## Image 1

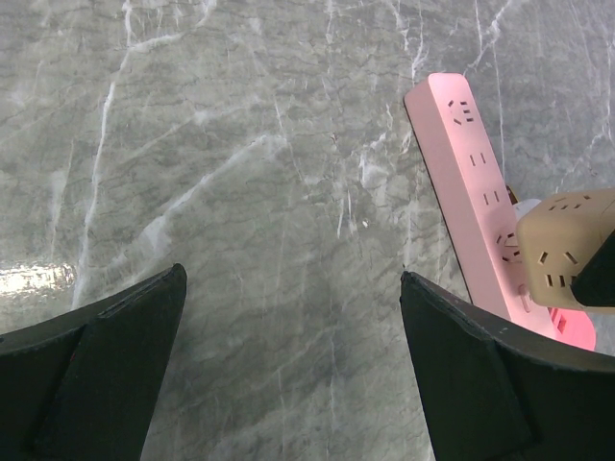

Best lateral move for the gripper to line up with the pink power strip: right.
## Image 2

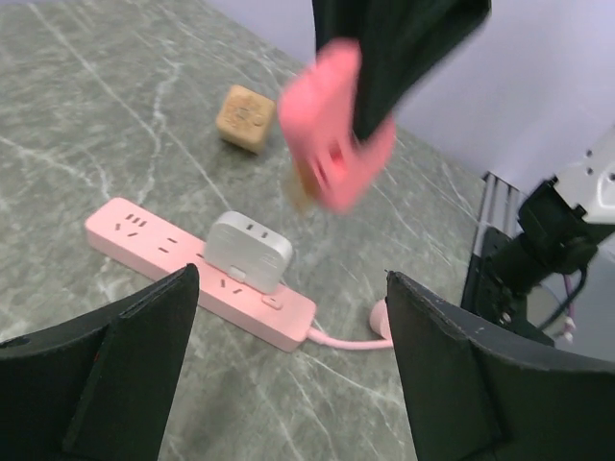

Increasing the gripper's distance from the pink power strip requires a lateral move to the right.
